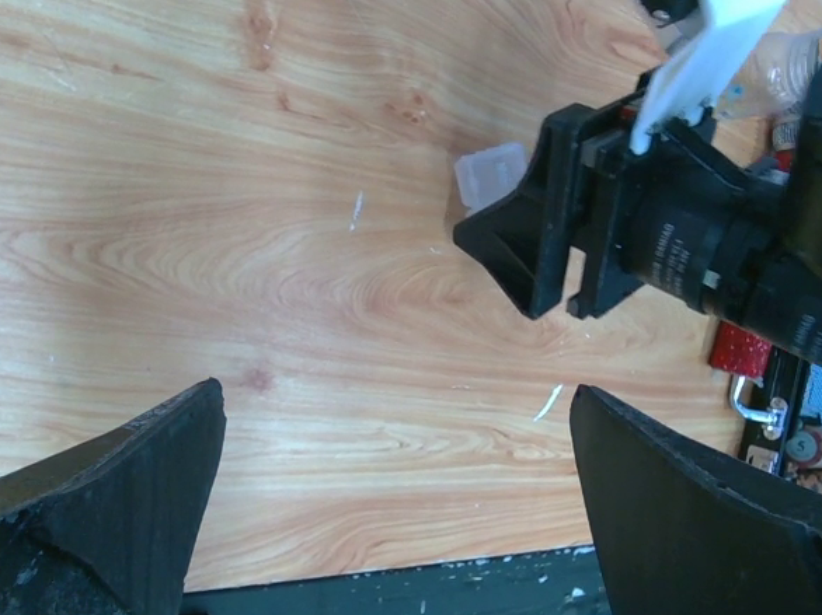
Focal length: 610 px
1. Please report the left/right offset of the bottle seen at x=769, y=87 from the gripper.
Should be 23.2 cm right.
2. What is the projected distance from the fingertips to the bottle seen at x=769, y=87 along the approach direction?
27.6 cm forward.
